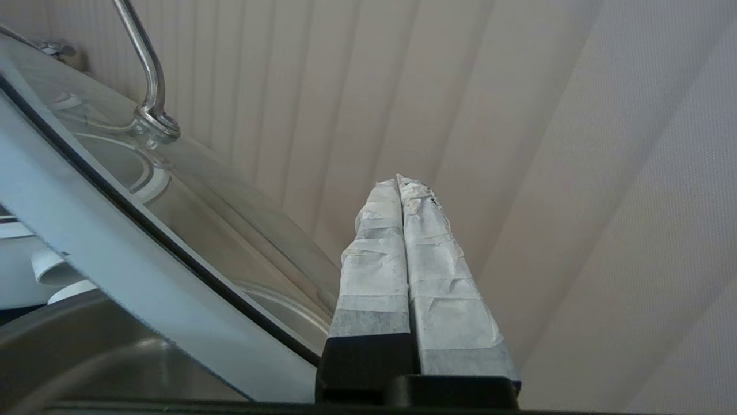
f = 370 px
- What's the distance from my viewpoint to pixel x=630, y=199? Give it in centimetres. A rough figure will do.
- 26 centimeters
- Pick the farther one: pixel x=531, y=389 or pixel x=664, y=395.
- Pixel x=531, y=389
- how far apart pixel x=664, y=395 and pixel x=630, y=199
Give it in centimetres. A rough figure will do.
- 15 centimeters
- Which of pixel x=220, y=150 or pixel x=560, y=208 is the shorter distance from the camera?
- Pixel x=560, y=208
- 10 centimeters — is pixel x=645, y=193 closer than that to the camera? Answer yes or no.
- No
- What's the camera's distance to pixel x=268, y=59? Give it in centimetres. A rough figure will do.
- 49 centimeters
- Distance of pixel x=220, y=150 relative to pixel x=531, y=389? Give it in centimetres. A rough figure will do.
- 55 centimeters
